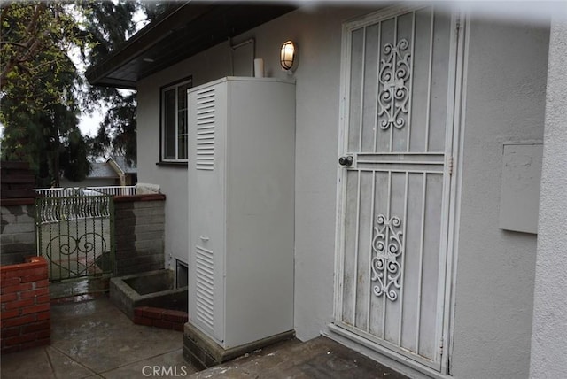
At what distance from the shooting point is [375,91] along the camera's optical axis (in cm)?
296

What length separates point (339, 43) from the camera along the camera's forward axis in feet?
10.6

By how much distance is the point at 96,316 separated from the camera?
5.26 m

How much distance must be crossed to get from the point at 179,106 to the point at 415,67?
440 centimetres

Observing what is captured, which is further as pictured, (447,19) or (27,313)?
(27,313)

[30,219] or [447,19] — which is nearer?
[447,19]

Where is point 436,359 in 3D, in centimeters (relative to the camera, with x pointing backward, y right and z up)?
(-253, 100, -111)

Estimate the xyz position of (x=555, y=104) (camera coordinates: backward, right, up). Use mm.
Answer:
(-1396, 979, 308)

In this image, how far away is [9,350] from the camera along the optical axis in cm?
414

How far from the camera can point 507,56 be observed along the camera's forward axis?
2.18m

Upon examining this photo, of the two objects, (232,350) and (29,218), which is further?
(29,218)

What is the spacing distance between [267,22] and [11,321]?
4.20 m

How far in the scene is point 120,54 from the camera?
573 centimetres

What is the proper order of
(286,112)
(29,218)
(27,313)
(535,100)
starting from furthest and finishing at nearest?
(29,218) > (27,313) > (286,112) > (535,100)

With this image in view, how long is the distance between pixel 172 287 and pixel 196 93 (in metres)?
3.82

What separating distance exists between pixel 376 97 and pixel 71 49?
5411mm

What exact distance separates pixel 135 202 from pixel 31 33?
2.80 meters

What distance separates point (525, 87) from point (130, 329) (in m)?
4.86

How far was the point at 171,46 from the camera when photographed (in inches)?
200

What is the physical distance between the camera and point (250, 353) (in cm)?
342

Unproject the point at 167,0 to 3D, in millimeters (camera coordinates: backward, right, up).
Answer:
(-9281, -2772, 4534)

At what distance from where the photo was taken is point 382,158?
2.92 meters

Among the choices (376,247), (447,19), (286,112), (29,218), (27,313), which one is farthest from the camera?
(29,218)
